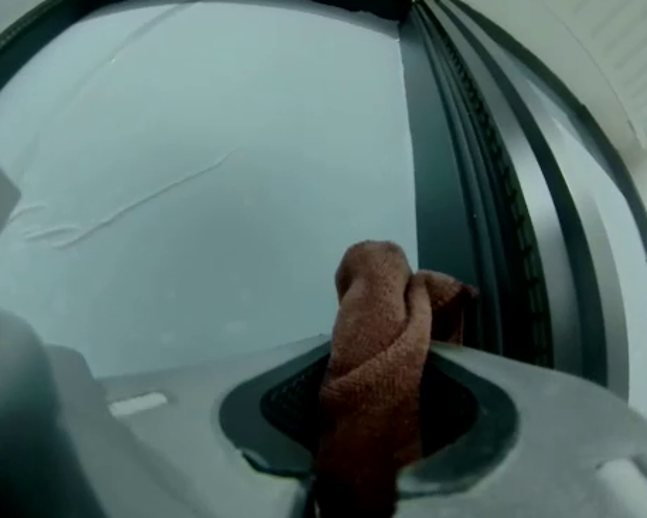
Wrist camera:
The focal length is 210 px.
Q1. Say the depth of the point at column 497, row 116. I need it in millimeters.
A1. 85 mm

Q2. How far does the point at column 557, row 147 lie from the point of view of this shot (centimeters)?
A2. 7.8 cm

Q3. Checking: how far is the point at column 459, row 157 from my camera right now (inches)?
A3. 4.4 in

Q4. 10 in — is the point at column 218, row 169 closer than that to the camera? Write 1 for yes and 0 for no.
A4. 1

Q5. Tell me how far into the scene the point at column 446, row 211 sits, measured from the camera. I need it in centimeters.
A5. 12.2 cm

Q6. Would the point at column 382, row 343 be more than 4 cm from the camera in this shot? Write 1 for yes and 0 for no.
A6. 1

